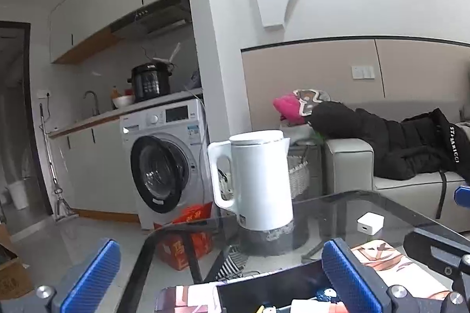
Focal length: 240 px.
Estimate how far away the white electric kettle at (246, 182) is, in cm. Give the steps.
Real size ≈ 18.4 cm
Endpoints: (212, 186), (288, 178)
Size in pixels = √((288 − 212)² + (186 − 178)²) = 76 px
Depth = focal length × real size / size in pixels = 240 × 18.4 / 76 = 58.1 cm
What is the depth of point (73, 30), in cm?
174.3
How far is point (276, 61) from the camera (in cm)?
160.5
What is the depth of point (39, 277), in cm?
104.7
